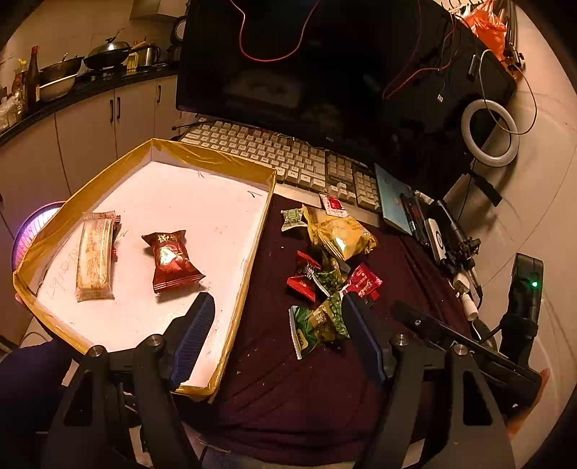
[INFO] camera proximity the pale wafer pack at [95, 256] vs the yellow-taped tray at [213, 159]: The pale wafer pack.
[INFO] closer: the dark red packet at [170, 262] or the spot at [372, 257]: The dark red packet at [170, 262].
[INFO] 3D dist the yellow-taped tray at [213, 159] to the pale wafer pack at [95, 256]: 23.8 cm.
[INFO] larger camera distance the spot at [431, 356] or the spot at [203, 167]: The spot at [203, 167].
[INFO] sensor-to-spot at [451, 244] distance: 35.7 cm.
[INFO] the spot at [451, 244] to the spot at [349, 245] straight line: 29.4 cm.
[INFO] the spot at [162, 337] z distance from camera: 7.3 cm.
